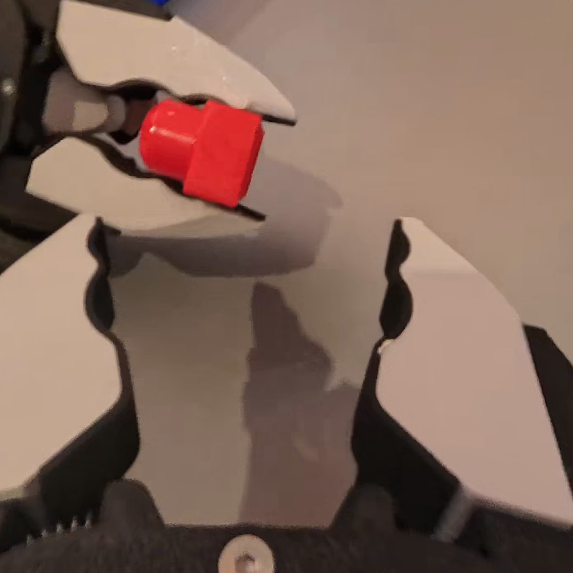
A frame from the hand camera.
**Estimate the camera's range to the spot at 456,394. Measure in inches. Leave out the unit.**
3.1

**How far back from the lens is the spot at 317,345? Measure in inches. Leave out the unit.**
10.7

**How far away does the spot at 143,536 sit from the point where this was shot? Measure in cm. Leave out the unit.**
5.3

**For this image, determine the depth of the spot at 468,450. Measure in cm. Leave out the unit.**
7.0

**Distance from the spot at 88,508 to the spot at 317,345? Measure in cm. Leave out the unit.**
20.6

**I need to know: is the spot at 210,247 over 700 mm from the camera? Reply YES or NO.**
NO

